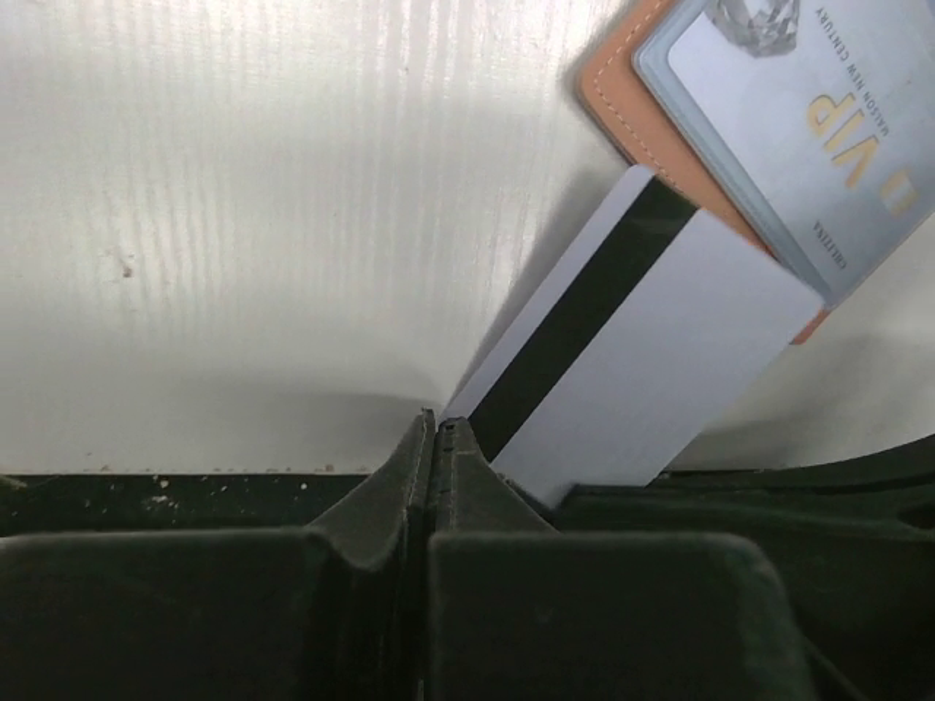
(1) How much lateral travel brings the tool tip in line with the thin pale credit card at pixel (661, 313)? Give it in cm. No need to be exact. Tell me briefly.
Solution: Best guess: 5cm to the right.
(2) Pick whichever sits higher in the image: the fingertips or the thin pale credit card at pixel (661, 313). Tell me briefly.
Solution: In the image, the thin pale credit card at pixel (661, 313) appears higher than the fingertips.
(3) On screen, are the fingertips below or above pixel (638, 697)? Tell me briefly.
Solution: In the photo, the fingertips are above pixel (638, 697).
